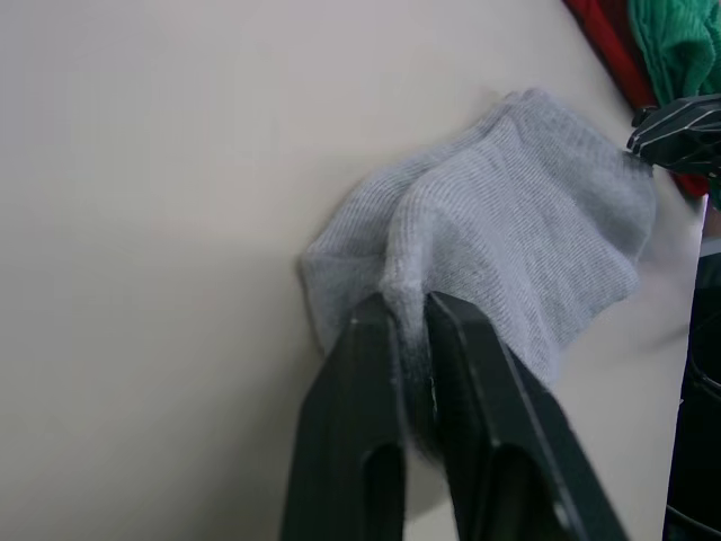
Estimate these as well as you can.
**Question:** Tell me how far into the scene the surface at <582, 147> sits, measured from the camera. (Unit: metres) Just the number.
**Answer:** 0.174

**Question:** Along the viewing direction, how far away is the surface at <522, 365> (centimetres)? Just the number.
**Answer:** 7.2

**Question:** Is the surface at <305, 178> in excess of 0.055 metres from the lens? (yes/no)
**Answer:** yes

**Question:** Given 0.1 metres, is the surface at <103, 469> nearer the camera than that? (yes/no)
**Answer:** yes

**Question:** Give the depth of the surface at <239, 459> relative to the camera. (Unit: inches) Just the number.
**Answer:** 3.3

